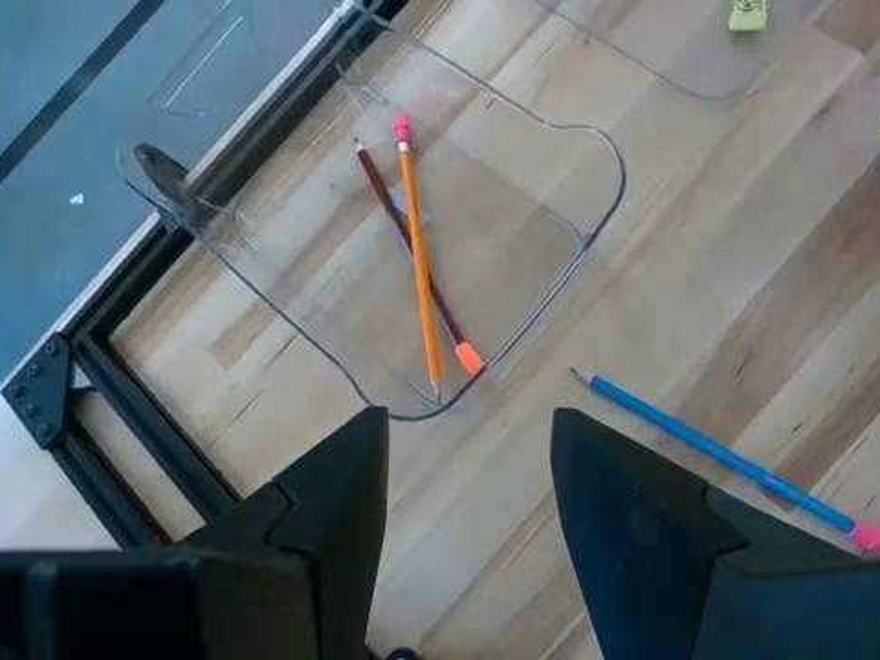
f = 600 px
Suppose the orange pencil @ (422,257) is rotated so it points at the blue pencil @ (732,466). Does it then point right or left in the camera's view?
right

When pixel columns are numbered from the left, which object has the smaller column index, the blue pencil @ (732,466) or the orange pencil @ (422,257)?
the orange pencil

